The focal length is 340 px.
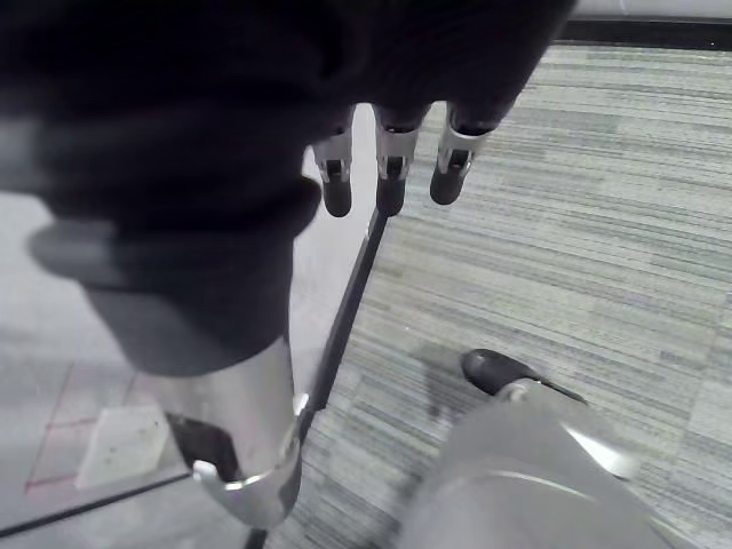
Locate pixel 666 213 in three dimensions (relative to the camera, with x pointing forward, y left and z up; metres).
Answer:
(0.537, -0.487, 0.117)

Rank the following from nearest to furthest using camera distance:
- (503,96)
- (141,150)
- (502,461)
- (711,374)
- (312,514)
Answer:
(141,150) < (503,96) < (502,461) < (711,374) < (312,514)

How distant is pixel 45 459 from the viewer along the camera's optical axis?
270mm

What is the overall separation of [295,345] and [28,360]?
0.33 meters

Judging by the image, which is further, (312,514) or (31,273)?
(312,514)

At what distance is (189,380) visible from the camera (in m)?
0.07

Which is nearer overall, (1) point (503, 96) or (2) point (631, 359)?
(1) point (503, 96)

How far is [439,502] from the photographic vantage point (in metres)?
0.18

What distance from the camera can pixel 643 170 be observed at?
56.2 centimetres

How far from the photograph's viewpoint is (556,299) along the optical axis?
0.57m

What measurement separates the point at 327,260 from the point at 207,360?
0.49 metres

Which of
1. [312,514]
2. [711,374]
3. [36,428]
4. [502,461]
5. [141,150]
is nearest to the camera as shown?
[141,150]

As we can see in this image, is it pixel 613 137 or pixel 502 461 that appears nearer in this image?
pixel 502 461

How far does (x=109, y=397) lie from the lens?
304 millimetres

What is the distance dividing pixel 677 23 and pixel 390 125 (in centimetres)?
65.3

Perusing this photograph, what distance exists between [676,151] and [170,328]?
30.48 inches

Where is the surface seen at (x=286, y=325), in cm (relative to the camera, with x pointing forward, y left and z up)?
(8.7, 1.8, -1.0)

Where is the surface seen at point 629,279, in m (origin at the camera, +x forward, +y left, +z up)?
(0.535, -0.426, 0.012)

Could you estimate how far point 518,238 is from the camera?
60.7 cm

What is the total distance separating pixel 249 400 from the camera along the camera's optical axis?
7.8cm

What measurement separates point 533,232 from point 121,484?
665 mm

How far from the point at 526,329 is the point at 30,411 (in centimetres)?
61.3

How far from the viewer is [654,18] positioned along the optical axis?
1.542 feet
